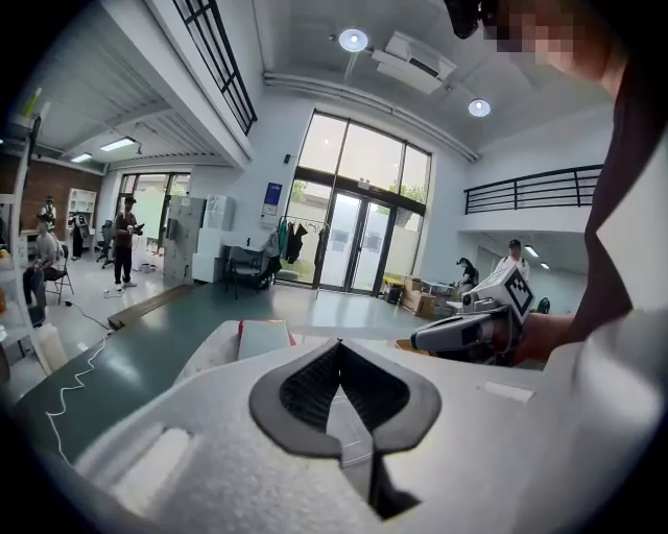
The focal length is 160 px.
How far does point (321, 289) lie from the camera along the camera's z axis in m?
3.752

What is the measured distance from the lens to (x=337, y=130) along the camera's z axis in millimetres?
3288

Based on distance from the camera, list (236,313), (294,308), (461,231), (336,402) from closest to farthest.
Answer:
(336,402), (236,313), (294,308), (461,231)

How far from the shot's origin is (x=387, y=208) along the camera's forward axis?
379.7cm

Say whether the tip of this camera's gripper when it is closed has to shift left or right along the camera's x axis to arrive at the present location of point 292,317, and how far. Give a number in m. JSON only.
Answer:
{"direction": "left", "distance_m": 0.651}

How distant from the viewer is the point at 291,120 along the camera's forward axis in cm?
281.7

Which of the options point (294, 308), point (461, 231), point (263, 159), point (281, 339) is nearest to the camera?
point (281, 339)

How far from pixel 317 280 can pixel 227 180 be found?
3.013m

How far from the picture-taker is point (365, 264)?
3.875m

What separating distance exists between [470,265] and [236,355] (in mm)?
4533

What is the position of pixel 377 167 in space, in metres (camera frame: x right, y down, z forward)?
(1.027, -2.428, 3.588)

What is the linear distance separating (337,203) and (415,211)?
2.136m

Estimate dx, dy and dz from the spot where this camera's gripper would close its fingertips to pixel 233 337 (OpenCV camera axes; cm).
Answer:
(-37.4, 21.1, 36.0)

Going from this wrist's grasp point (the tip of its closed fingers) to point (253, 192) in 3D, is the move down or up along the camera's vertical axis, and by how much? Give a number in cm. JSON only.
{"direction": "up", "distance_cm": 152.1}

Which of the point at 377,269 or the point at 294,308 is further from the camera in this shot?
the point at 377,269

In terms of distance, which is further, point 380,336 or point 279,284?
point 279,284

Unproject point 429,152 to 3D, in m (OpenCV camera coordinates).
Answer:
(2.744, -3.270, 3.721)

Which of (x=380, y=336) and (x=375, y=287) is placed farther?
(x=375, y=287)

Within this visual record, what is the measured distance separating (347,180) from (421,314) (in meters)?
3.528

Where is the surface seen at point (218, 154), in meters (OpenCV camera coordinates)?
(-2.533, -2.324, 2.521)

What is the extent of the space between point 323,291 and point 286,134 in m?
3.727

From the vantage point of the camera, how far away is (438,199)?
3.709 m

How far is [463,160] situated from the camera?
12.045 feet

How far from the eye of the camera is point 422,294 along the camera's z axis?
10.766 feet

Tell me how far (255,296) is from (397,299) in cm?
326.0

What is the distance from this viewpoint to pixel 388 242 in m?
3.877

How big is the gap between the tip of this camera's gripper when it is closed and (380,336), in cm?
71.3
